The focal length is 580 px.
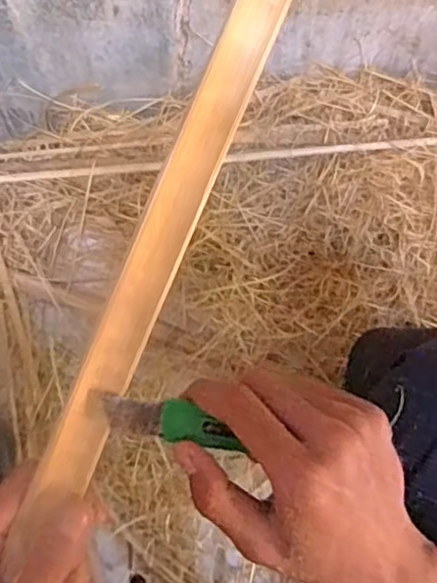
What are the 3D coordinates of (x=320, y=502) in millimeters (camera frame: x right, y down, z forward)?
(49, 97, 323)

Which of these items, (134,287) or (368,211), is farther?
(368,211)

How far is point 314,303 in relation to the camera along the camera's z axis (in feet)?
3.39

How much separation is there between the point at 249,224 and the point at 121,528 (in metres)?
0.50

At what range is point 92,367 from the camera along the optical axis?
0.32 meters

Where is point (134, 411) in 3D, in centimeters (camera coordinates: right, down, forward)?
(-4.5, 5.8, 33.3)

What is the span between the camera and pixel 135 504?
0.93 meters

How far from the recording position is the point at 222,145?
11.88 inches

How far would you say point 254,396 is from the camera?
33.6cm

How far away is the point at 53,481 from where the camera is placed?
0.34m

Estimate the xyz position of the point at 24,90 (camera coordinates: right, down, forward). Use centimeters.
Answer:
(-35.4, -36.3, 98.8)

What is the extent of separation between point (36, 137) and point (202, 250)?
15.80 inches

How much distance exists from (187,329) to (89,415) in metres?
0.69

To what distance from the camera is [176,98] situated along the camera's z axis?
3.378ft

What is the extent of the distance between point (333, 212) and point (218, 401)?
2.465 feet

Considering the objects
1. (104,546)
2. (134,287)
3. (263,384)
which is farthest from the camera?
(104,546)

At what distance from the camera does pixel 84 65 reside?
95.0 centimetres

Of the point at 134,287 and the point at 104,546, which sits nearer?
the point at 134,287

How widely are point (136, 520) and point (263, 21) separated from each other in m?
0.80

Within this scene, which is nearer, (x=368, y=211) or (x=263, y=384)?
(x=263, y=384)

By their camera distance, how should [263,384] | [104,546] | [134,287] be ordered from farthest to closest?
[104,546], [263,384], [134,287]

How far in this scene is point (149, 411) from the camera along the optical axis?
0.34 metres

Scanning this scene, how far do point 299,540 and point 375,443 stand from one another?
62 millimetres
